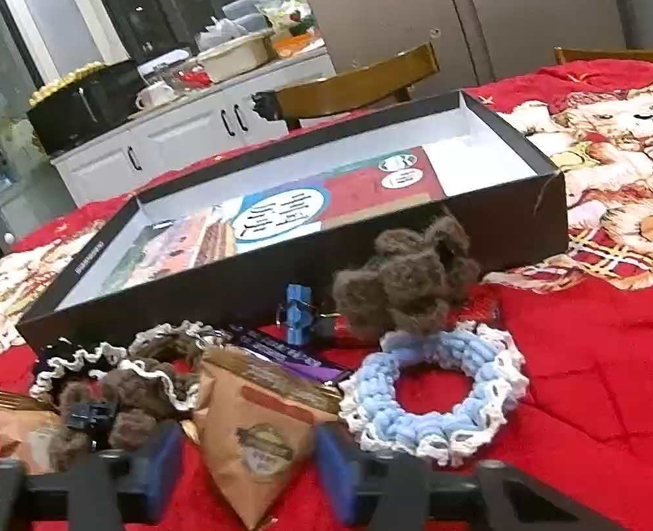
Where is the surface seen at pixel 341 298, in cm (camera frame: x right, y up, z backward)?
(0.6, -1.2, -18.3)

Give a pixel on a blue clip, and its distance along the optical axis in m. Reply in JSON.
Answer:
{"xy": [299, 305], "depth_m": 0.209}

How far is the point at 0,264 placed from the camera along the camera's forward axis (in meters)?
0.569

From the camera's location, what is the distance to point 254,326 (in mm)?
240

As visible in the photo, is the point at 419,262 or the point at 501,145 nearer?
the point at 419,262

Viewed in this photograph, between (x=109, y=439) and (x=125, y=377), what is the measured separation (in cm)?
2.9

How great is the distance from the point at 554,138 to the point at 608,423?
26.9 cm

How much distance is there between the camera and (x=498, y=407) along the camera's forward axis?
0.434 feet

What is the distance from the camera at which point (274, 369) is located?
0.146 meters

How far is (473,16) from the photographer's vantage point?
119.1 centimetres

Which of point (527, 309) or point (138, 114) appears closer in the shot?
point (527, 309)

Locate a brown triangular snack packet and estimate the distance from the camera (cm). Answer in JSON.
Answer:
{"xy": [259, 423], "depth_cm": 13.2}

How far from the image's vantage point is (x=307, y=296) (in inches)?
8.41

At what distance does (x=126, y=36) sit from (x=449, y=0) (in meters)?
1.640

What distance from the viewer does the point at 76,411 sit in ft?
0.588

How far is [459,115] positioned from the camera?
0.382 metres

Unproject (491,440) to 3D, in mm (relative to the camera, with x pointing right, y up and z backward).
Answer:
(53, -53, -140)

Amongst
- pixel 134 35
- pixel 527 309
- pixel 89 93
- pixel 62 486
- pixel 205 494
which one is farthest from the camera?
pixel 134 35

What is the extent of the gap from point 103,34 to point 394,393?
2.422 metres
